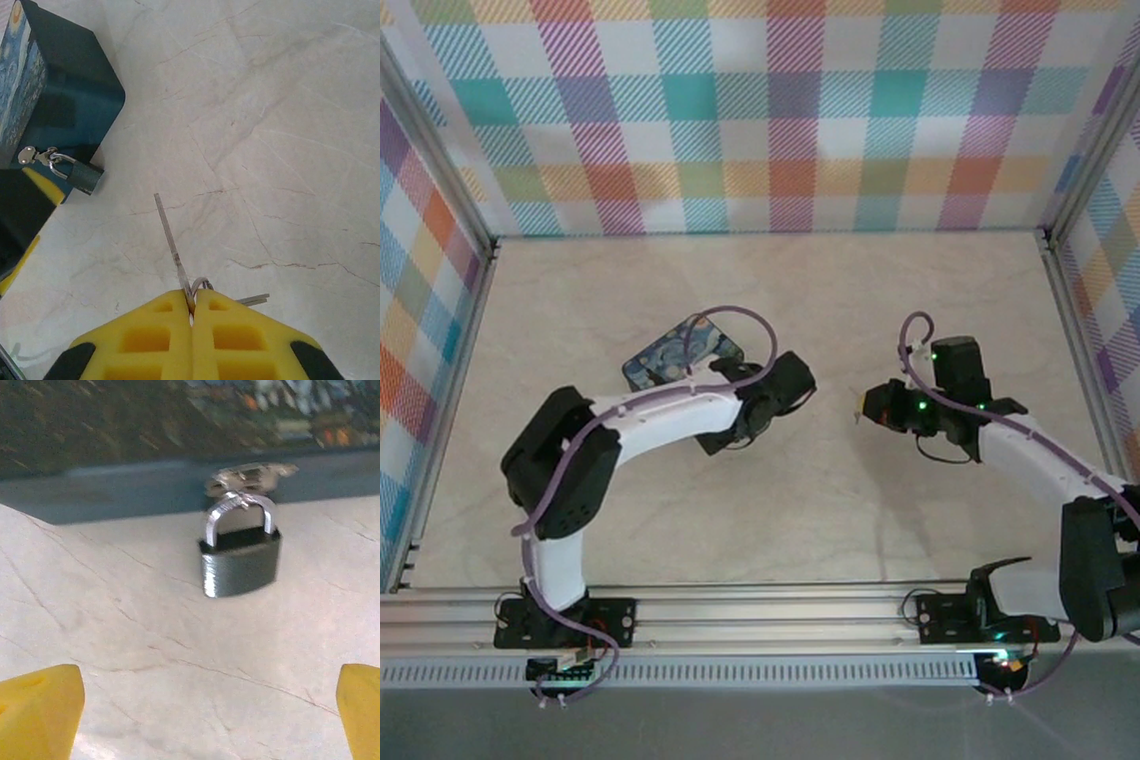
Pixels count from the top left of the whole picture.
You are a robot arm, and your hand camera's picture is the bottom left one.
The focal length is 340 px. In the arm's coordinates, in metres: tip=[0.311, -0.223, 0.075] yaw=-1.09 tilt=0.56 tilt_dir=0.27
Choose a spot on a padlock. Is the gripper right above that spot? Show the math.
Padlock: pixel (239, 566)
Going straight down, the gripper lands at: (192, 645)
Error right in the picture ≈ 0.015 m
Error up in the picture ≈ 0.034 m
Picture right, in the arm's axes = (cos(yaw), sin(yaw)) = (cos(-1.09), sin(-1.09)) = (0.462, -0.887)
Picture up, in the arm's axes = (-sin(yaw), cos(yaw)) = (0.887, 0.462)
Move = error right × picture right + error up × picture up = 0.015 × (0.462, -0.887) + 0.034 × (0.887, 0.462) = (0.037, 0.002) m
Goal = tip + move = (0.311, -0.223) + (0.037, 0.002) = (0.348, -0.221) m
Distance to move = √(0.037² + 0.002²) = 0.037 m
Lined up (within 0.02 m)? 0.037 ≥ 0.02, so no
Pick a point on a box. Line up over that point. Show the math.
Box: pixel (196, 405)
Going straight down, the gripper lands at: (192, 645)
Error right in the picture ≈ -0.005 m
Error up in the picture ≈ 0.069 m
Picture right, in the arm's axes = (cos(yaw), sin(yaw)) = (cos(-1.09), sin(-1.09)) = (0.462, -0.887)
Picture up, in the arm's axes = (-sin(yaw), cos(yaw)) = (0.887, 0.462)
Move = error right × picture right + error up × picture up = -0.005 × (0.462, -0.887) + 0.069 × (0.887, 0.462) = (0.059, 0.036) m
Goal = tip + move = (0.311, -0.223) + (0.059, 0.036) = (0.370, -0.187) m
Distance to move = √(0.059² + 0.036²) = 0.069 m
Lined up to begin with (within 0.02 m)? 0.069 ≥ 0.02, so no
